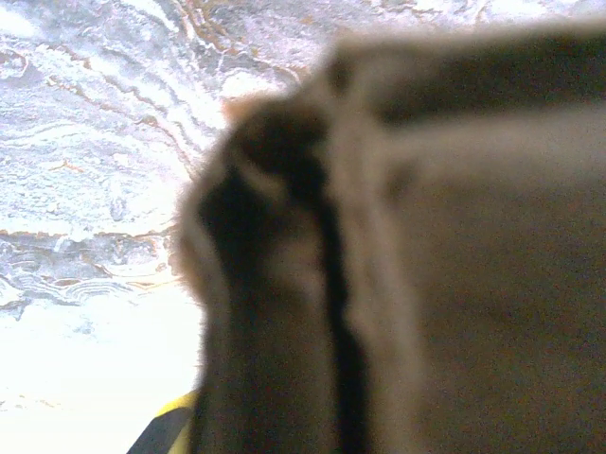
camera to the spot at x=305, y=29 distance pls
(Unit: centimetres) Tell me briefly.
The depth is 28.4cm.
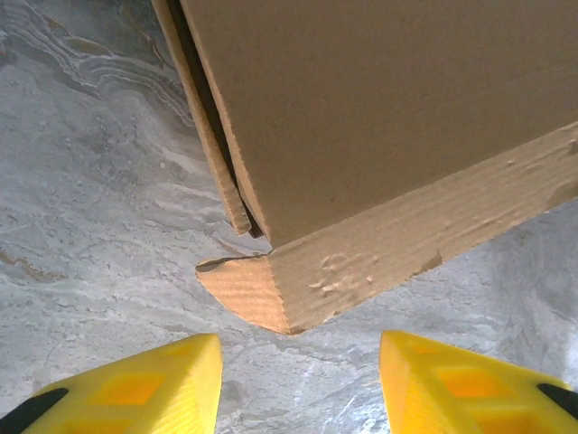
camera to the spot at x=120, y=124 distance pls
(Unit: centimetres) Tell me briefly.
The depth is 16.1cm.
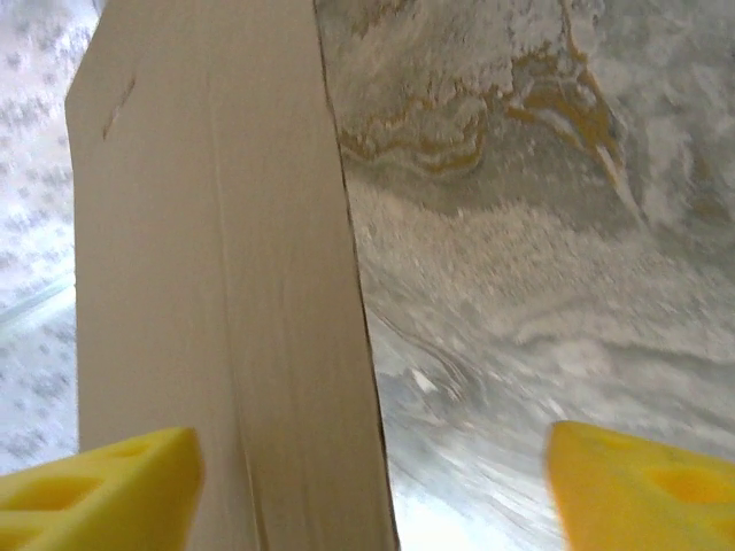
camera to the spot at x=51, y=43 distance pls
(Unit: centimetres) Tell me briefly.
The depth is 39.1cm.
